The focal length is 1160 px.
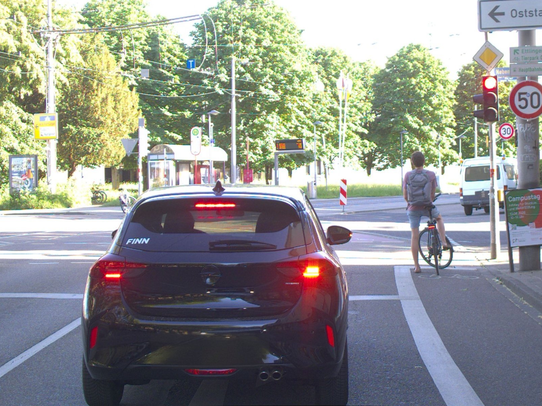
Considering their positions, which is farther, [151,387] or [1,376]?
[1,376]

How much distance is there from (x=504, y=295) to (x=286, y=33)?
6187cm

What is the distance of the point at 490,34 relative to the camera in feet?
66.8

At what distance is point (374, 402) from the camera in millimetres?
7863

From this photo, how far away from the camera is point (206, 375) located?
685cm

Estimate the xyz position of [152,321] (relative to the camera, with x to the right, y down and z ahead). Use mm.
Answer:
(-716, 712, 7020)

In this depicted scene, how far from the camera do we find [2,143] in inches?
2361

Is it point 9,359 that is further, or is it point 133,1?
point 133,1

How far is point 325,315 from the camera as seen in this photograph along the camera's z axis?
23.0ft

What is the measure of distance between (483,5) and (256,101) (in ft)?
196

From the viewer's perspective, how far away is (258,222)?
288 inches

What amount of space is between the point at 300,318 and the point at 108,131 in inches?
2237

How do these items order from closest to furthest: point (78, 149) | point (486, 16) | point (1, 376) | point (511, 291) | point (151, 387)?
point (151, 387) → point (1, 376) → point (511, 291) → point (486, 16) → point (78, 149)

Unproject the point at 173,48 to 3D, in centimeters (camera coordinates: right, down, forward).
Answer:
(-644, -1011, 7651)

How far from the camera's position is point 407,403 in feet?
25.7

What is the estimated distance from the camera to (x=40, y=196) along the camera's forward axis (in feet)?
183

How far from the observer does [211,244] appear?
7113mm

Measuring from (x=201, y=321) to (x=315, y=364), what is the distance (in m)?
0.74

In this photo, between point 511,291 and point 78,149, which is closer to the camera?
point 511,291

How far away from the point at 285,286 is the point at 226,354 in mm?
547

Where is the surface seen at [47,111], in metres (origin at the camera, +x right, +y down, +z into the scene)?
(-10.77, -4.39, 56.03)

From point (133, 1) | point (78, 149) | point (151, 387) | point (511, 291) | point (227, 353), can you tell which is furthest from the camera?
point (133, 1)

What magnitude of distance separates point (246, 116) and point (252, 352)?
195 feet
